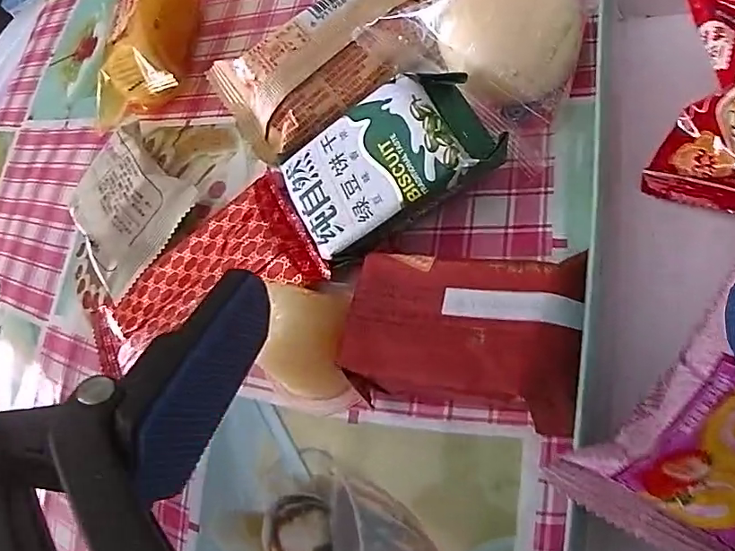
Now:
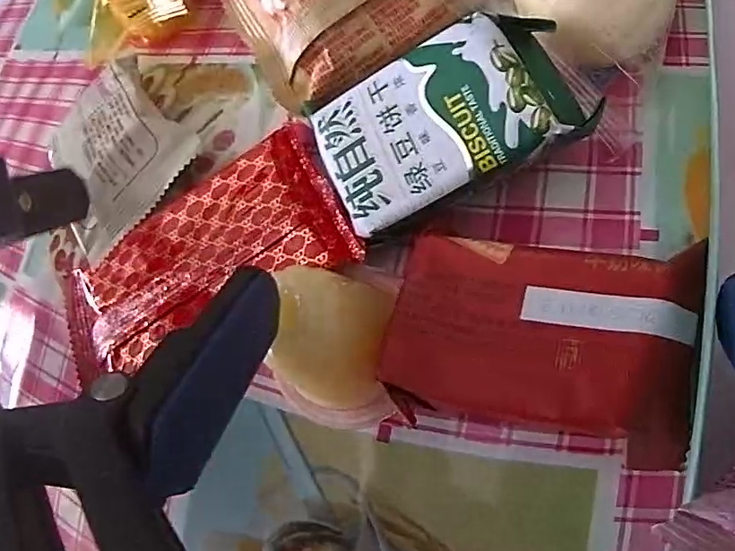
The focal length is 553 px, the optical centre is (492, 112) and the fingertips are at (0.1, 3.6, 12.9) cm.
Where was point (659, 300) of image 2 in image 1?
[550, 294]
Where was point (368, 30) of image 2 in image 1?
[324, 91]
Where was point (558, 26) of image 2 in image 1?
[470, 77]
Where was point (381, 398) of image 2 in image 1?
[347, 387]
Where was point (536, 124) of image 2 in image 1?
[448, 161]
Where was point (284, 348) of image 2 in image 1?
[272, 352]
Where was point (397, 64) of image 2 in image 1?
[342, 120]
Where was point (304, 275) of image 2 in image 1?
[284, 293]
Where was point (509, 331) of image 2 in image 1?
[432, 324]
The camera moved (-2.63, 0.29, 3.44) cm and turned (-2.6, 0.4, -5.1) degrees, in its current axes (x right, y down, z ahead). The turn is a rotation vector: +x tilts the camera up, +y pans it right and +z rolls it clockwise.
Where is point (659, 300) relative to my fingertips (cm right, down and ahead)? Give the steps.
Same point in image 1: (550, 294)
Lens distortion: too large to triangulate
Depth ≈ 11.2 cm
Right of the camera ≈ 3.6 cm
Down from the camera ≈ 4.1 cm
From the fingertips = (right, down, depth) − fingertips = (3.6, 4.1, 11.2) − (0.1, 3.6, 12.9) = (3.5, 0.5, -1.7) cm
Between the fingers? maybe
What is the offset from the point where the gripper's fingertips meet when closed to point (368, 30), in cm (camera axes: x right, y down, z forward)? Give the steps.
Same point in image 1: (324, 91)
Lens distortion: too large to triangulate
Depth ≈ 17.6 cm
Right of the camera = (x − centre x) × depth / focal length = (368 − 492) × 17.6 / 553 = -3.9 cm
Down from the camera = (y − centre y) × depth / focal length = (30 − 112) × 17.6 / 553 = -2.6 cm
From the fingertips = (right, down, depth) − fingertips = (-3.9, -2.6, 17.6) − (0.1, 3.6, 12.9) = (-4.0, -6.2, 4.7) cm
Between the fingers? no
